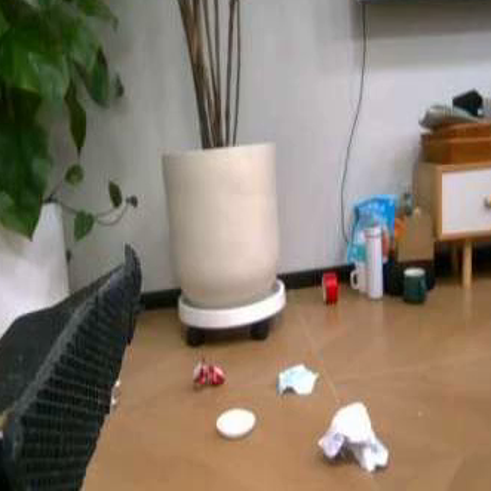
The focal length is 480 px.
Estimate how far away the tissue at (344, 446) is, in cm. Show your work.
Physical span: about 10.4 cm
Opposite edges: (326, 456), (372, 432)
Apparent span = sqrt((372 - 326)^2 + (456 - 432)^2) = 52 px
Depth = focal length * physical span / apparent span = 480 * 10.4 / 52 = 96.0 cm
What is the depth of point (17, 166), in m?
1.429
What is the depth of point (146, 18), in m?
1.950
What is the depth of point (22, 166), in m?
1.431
